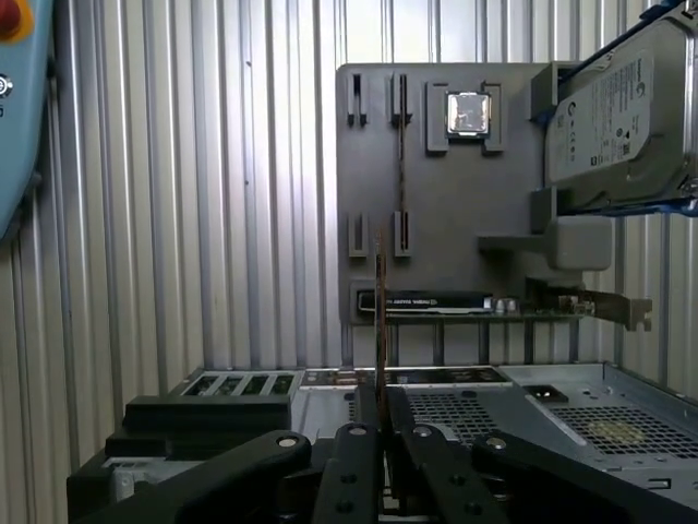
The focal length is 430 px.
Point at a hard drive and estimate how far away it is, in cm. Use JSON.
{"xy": [622, 141], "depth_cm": 25.9}
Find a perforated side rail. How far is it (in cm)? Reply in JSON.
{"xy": [618, 430], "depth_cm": 27.0}
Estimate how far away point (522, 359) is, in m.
0.372
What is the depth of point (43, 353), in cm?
36.3
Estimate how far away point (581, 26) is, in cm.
35.6
